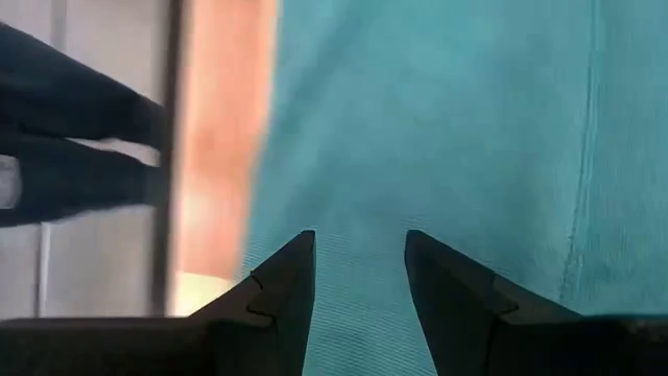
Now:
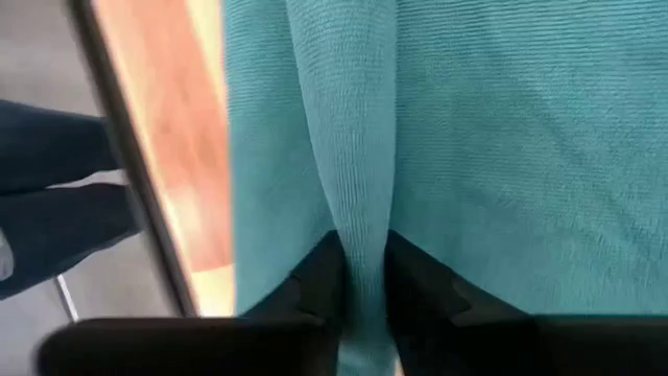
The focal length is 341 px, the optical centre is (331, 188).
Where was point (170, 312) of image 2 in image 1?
[150, 298]
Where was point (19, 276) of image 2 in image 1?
[18, 212]
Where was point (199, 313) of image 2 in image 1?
[175, 307]
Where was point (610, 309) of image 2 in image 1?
out of view
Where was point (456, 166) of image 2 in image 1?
hidden
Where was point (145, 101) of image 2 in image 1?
[201, 117]
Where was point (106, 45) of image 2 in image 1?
[189, 64]
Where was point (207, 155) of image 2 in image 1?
[234, 177]
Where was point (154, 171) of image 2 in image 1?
[186, 174]
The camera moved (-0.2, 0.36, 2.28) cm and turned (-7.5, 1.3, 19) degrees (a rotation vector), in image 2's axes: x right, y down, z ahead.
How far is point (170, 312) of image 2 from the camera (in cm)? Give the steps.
Same point in image 1: (150, 298)
Lens distortion: small
With the camera's turn undone = (150, 298) rotated by (7.5, -1.3, -19) degrees = (185, 304)
Shift in x = 185 − 170 = 15 px
Pixels from centre = 185 − 331 = -146 px
Depth = (focal length × move right − pixels from centre × move ahead) ÷ shift = (341 × (-0.2) − (-146) × 2.28) ÷ 15 = (-68.2 − (-332.88)) ÷ 15 = 264.68 ÷ 15 = 17.6 cm
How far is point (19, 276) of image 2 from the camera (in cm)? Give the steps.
Same point in image 1: (18, 212)
Lens distortion: small
With the camera's turn undone = (18, 212) rotated by (7.5, -1.3, -19) degrees = (28, 270)
Shift in x = 28 − 19 = 9 px, too small to triangulate
Depth ≈ 59.9 cm
